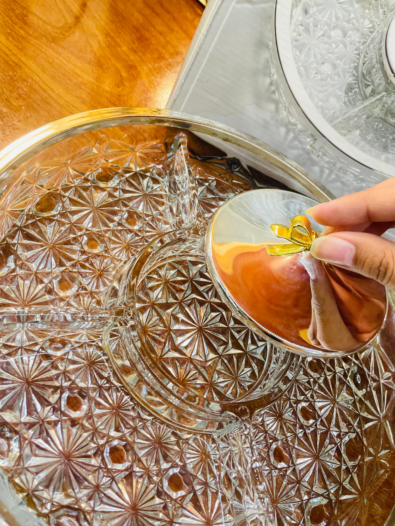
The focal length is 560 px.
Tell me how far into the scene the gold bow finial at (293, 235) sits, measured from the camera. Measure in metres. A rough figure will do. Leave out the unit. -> 0.23
